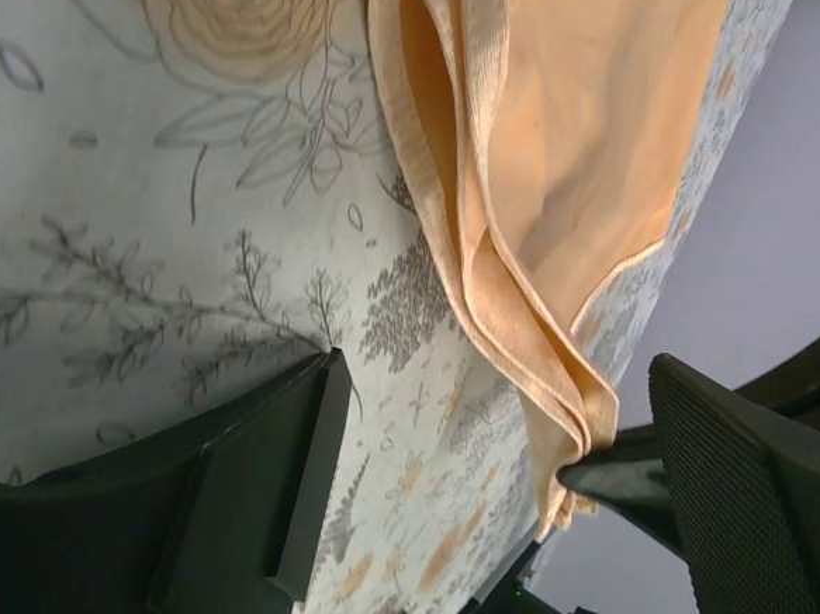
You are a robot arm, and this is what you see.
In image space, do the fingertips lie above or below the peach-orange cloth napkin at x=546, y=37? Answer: below
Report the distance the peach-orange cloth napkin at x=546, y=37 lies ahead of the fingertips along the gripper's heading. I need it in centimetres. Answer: 8.4 cm
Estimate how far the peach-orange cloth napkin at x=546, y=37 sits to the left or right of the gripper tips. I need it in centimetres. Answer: 1.5 cm right
